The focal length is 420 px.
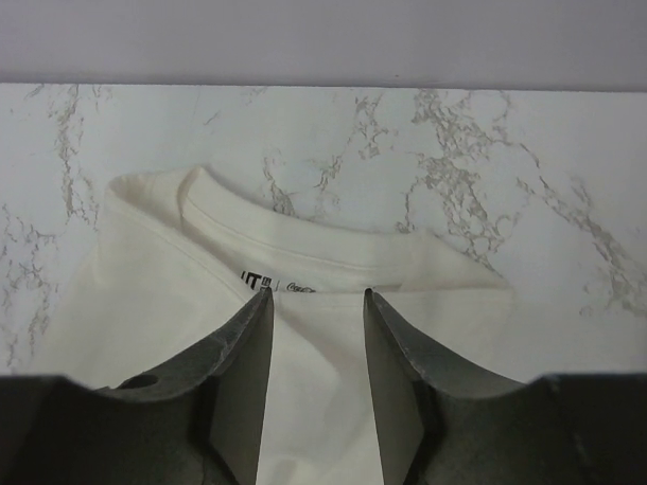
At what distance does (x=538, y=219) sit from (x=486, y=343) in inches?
2.85

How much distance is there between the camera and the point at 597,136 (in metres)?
0.227

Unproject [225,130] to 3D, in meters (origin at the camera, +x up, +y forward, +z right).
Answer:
(0.073, 0.271, -0.064)

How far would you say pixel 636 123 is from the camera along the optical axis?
224mm

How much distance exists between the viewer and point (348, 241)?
0.236 metres

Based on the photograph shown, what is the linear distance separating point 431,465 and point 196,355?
52 millimetres

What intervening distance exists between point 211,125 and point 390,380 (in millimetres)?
230

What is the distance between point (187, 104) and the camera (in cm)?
28.1

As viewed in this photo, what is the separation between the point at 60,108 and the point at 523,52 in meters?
0.308

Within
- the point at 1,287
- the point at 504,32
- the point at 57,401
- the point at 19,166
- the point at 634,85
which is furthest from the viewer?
the point at 19,166

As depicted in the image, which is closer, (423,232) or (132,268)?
(423,232)

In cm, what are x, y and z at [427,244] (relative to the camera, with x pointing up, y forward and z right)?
(-0.1, 22.7, 5.7)

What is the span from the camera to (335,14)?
20.8 cm

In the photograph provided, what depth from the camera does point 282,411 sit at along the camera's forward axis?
0.218 m

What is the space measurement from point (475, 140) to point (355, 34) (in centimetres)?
8.9

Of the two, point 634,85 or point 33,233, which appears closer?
point 634,85

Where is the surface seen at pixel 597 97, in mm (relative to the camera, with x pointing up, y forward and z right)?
(82, 232, 155)

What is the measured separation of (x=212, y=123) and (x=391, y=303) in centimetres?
16.5

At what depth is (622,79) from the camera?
0.221 metres

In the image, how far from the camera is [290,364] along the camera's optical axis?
0.224m

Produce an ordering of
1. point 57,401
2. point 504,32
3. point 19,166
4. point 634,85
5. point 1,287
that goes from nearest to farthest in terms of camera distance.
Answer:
1. point 57,401
2. point 504,32
3. point 634,85
4. point 1,287
5. point 19,166

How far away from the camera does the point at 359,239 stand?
235 mm

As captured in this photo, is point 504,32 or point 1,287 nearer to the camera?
point 504,32
